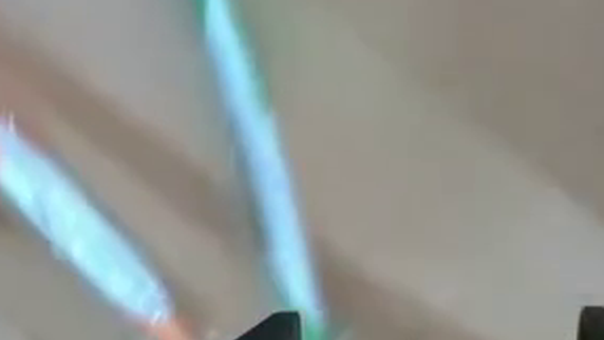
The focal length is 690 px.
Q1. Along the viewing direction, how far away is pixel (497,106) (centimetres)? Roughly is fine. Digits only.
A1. 13

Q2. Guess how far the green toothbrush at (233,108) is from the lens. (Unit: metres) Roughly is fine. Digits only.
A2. 0.15

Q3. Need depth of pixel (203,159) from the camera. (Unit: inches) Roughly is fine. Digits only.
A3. 6

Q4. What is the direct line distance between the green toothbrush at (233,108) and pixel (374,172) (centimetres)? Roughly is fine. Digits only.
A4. 3

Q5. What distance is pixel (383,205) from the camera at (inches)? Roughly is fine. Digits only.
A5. 6

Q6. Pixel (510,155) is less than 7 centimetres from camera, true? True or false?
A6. False.

